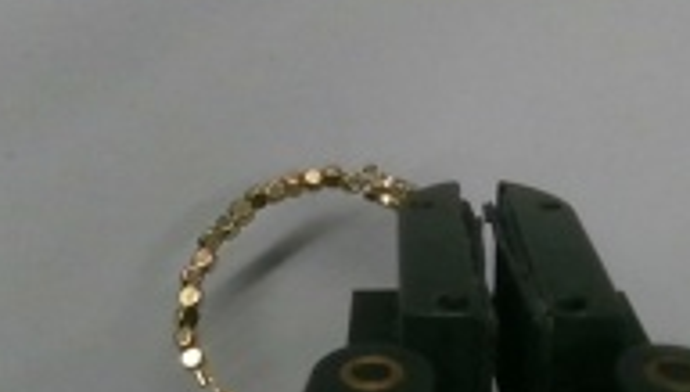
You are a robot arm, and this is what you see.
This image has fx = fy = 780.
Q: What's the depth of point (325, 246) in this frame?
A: ~13 cm
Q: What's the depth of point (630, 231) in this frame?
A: ~13 cm
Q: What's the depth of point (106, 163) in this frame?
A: ~14 cm
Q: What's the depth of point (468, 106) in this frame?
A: ~14 cm
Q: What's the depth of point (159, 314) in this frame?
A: ~12 cm
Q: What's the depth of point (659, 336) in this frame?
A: ~12 cm
